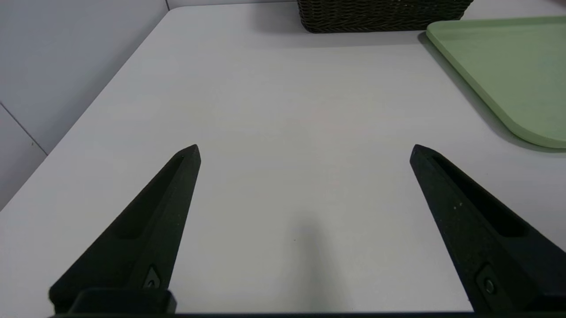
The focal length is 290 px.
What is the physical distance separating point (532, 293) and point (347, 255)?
0.415ft

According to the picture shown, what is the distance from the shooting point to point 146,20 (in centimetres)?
48.7

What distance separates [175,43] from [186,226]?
1.116 feet

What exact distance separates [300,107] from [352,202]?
128mm

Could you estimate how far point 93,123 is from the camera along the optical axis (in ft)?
0.981

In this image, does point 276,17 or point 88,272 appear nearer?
point 88,272

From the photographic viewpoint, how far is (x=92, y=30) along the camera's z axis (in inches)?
14.27

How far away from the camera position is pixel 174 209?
0.299ft

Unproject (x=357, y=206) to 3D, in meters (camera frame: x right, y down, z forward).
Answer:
(0.056, 0.034, 0.211)

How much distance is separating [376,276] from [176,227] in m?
0.133

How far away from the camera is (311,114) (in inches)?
11.53

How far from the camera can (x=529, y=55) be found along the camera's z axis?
1.169ft

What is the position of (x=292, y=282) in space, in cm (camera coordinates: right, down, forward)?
(0.6, 7.4, 17.3)

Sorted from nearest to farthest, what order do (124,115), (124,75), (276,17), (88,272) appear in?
(88,272), (124,115), (124,75), (276,17)

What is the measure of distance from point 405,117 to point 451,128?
0.042m

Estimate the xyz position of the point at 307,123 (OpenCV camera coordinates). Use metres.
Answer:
(0.024, -0.037, 0.283)

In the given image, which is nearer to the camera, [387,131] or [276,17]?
[387,131]

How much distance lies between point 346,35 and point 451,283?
1.218 feet

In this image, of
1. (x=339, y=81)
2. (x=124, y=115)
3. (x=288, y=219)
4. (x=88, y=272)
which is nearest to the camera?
(x=88, y=272)

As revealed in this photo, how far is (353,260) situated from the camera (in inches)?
7.14

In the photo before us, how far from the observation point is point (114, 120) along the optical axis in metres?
0.301

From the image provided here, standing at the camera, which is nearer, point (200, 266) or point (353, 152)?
point (200, 266)

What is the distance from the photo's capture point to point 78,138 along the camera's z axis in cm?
28.3
